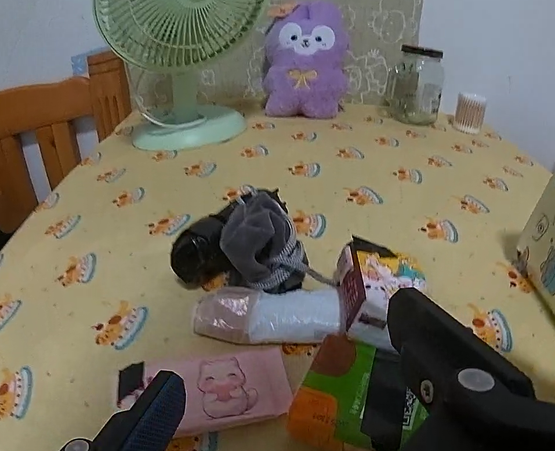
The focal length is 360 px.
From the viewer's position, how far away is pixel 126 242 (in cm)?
28.0

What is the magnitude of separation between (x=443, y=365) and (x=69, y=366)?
202 mm

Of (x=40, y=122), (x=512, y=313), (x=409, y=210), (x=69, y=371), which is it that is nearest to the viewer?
(x=69, y=371)

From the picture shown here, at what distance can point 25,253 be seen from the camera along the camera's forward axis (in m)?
0.271

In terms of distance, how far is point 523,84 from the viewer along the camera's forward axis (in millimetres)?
615

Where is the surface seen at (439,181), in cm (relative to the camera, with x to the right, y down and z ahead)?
(18.2, -5.5, 37.6)

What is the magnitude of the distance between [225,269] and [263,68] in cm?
51.9

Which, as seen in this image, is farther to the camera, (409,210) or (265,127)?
(265,127)

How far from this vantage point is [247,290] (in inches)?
8.09

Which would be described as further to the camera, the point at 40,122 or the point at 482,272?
the point at 40,122

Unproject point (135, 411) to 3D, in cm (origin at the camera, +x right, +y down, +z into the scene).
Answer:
(-4.1, 5.0, 8.4)

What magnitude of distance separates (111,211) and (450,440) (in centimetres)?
34.5

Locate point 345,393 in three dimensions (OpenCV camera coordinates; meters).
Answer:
(0.028, 0.072, 0.140)

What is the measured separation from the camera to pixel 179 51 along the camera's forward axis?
0.372 m

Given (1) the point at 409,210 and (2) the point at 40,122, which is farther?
(2) the point at 40,122

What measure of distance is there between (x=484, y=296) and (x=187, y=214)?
251 millimetres

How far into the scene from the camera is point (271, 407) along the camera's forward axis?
15.2 cm

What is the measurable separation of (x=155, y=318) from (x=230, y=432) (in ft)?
0.298

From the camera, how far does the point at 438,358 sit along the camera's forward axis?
0.218 feet

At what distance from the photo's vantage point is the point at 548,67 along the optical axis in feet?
1.914

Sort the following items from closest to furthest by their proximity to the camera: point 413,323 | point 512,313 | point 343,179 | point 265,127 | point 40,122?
point 413,323 < point 512,313 < point 343,179 < point 265,127 < point 40,122

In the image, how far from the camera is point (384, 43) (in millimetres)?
601
